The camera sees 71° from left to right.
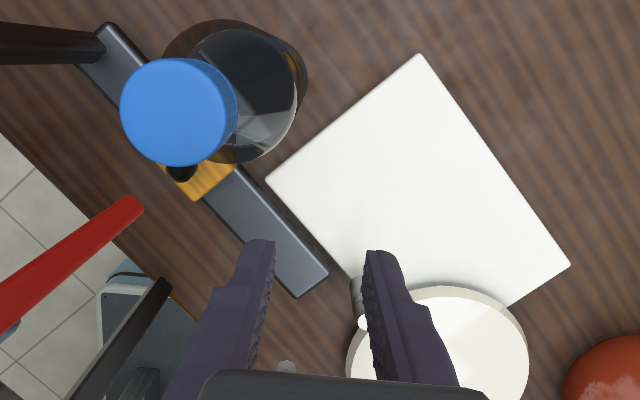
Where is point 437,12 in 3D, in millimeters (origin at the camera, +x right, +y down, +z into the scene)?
(100, -159, 381)

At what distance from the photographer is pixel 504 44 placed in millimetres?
389

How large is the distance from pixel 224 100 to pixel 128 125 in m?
0.031

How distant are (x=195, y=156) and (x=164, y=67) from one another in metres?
0.028

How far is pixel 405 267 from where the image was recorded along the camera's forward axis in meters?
0.444

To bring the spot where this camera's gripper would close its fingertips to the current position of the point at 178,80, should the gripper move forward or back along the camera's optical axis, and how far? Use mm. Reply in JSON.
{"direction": "back", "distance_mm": 30}

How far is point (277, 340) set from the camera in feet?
1.570

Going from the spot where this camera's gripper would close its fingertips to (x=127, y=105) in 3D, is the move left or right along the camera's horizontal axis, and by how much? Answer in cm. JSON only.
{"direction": "left", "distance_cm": 5.9}

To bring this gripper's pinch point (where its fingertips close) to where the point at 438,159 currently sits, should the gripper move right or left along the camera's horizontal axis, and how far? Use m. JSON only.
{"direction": "right", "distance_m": 0.109}

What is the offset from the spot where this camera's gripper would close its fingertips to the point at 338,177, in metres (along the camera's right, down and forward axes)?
(0.018, -0.045, 0.250)

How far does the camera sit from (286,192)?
1.381ft

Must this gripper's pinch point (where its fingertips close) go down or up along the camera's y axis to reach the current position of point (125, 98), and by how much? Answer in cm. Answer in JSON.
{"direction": "up", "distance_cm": 5.6}

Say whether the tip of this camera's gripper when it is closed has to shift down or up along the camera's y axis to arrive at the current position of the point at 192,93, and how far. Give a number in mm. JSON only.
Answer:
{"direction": "up", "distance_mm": 57}

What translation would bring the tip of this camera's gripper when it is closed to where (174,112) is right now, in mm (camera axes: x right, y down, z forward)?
(-45, -52, -27)

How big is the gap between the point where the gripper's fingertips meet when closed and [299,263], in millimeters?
268

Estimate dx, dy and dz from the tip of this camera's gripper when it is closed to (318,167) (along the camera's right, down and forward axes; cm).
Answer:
(-0.1, -5.4, 24.7)

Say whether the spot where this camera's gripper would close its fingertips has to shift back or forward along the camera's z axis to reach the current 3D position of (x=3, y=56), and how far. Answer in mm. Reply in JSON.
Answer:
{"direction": "forward", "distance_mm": 91}

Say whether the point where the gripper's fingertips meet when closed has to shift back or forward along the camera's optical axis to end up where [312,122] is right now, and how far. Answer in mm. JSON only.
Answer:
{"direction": "forward", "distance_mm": 243}

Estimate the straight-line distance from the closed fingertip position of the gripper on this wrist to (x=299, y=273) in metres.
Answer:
0.273

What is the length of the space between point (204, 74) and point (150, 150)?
30mm
